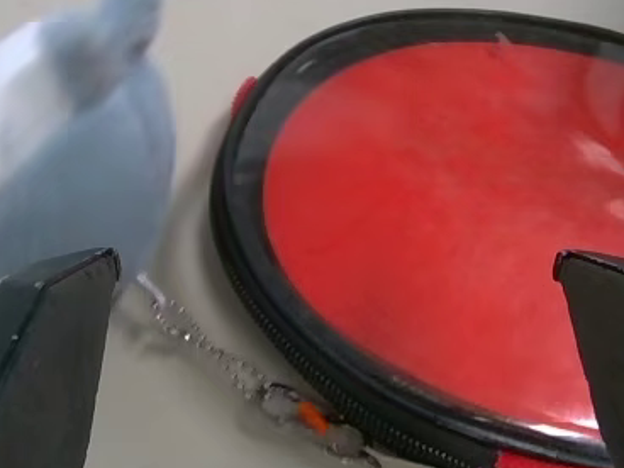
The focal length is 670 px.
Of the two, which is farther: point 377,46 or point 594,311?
point 377,46

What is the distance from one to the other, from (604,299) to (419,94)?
142 mm

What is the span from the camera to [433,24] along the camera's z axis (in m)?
0.240

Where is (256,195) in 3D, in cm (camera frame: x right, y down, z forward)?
(-1.6, -1.1, 19.9)

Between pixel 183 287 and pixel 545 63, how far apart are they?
14.3cm

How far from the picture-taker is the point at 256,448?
0.172m

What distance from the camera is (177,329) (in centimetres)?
19.0

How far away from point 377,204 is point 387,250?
0.016 m

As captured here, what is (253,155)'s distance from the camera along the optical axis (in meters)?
0.207

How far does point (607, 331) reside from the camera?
0.301 feet

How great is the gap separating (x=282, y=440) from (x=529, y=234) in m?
0.087

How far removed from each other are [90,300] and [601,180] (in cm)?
16.4

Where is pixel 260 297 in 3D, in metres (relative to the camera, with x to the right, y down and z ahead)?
(-0.014, 0.017, 0.176)

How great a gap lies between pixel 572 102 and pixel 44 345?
0.196 metres

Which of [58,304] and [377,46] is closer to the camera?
[58,304]

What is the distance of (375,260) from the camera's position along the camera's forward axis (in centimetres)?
18.5

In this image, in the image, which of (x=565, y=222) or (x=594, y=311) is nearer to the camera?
(x=594, y=311)

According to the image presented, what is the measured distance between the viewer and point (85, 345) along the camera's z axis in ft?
0.291

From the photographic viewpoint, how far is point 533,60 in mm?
231

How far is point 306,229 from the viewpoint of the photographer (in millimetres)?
191

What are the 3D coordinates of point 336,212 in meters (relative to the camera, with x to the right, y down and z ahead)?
(0.007, -0.006, 0.195)
